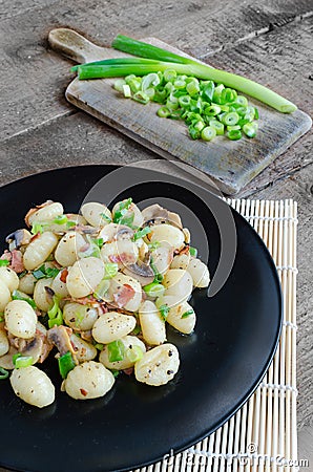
(1) What is the distance between the camera and the cutting board handle?
[A] 329 millimeters
[B] 188 millimeters
[C] 574 millimeters
[D] 1002 millimeters
Solution: [D]
(2) For the white gnocchi dumpling at (88, 381) and the mushroom slice at (161, 215), whose distance to the camera is larger?
[A] the white gnocchi dumpling
[B] the mushroom slice
Solution: [B]
(3) How wide must the gripper open to fit around the white gnocchi dumpling at (88, 381), in mm? No need to be exact.
Solution: 21 millimeters.
